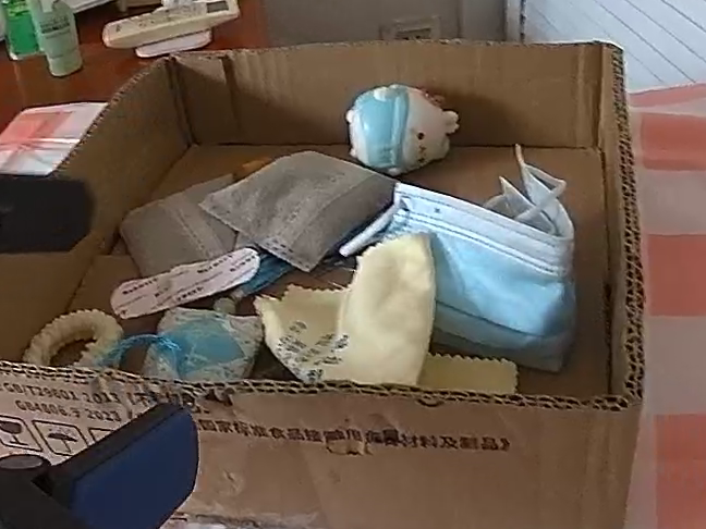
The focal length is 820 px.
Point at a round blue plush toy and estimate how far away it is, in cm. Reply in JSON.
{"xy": [400, 127], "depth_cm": 39.9}
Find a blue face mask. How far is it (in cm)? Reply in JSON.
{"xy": [502, 255], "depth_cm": 29.4}
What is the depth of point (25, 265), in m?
0.31
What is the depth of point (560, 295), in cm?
28.4
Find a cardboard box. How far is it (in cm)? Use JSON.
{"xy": [393, 462], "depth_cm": 23.2}
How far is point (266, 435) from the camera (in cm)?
23.1
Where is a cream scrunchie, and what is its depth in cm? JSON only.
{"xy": [92, 324], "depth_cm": 31.9}
